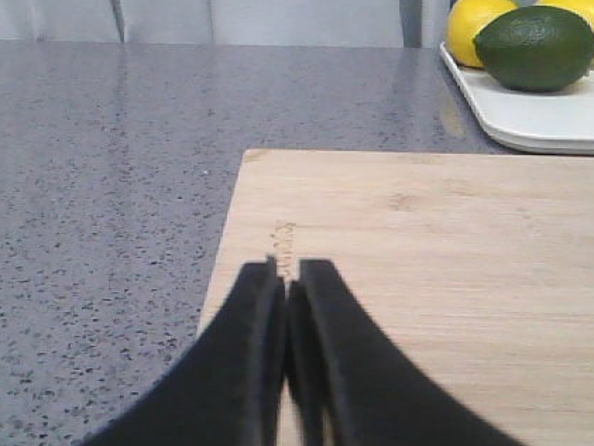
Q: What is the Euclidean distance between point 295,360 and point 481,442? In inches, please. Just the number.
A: 2
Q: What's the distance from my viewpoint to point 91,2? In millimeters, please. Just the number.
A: 647
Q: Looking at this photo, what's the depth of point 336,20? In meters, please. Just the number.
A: 0.66
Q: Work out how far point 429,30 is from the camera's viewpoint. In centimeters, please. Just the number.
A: 67
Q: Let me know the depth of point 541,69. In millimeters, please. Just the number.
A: 503
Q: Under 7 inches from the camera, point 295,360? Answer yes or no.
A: Yes.
